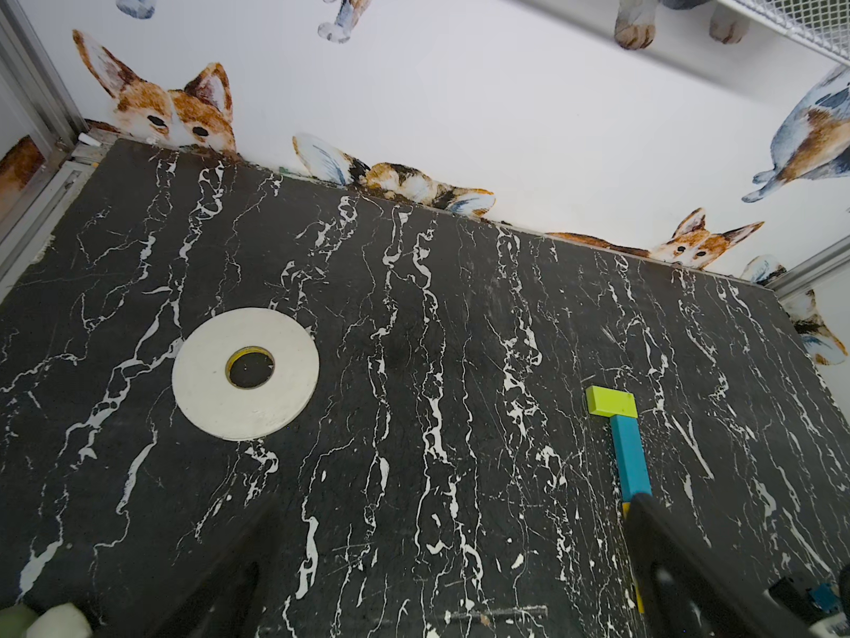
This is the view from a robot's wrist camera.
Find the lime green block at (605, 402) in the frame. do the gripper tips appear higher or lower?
Lower.
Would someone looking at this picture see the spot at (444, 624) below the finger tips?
Yes.
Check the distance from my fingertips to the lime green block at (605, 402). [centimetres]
Approximately 38.5 centimeters.
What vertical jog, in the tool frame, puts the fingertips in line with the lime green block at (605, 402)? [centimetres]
Down: 19.7 centimeters.
